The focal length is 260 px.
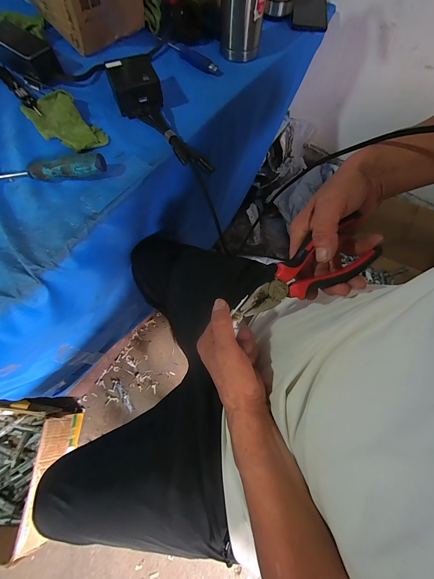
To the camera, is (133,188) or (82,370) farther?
(82,370)

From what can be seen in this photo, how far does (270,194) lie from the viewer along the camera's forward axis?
3.132ft

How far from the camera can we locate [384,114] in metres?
0.721

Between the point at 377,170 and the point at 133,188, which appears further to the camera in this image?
the point at 133,188

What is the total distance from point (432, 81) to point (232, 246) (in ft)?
2.322

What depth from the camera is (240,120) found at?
54.5cm

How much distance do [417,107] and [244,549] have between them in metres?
0.993

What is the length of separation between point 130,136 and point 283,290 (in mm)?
361

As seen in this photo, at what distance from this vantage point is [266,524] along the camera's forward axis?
0.220 metres

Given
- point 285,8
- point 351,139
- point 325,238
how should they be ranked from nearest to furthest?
1. point 325,238
2. point 285,8
3. point 351,139

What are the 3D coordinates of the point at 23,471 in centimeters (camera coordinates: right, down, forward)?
(-55.1, 52.0, 73.1)

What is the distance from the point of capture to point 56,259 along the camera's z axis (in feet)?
1.124

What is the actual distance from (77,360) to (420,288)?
664 mm

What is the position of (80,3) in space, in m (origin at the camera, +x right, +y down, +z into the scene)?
(-0.232, -0.488, 0.438)

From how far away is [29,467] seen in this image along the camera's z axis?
0.732 meters

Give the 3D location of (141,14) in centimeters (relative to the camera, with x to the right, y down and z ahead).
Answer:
(-15.2, -55.2, 51.5)

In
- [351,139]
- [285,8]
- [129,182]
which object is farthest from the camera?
[351,139]

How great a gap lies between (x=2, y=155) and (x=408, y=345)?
58.3 centimetres

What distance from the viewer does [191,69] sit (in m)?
0.491

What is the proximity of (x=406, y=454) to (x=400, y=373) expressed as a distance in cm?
5.4

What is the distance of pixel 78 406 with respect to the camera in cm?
84.7

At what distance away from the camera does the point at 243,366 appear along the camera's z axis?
10.12 inches

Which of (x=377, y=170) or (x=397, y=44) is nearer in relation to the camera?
(x=377, y=170)
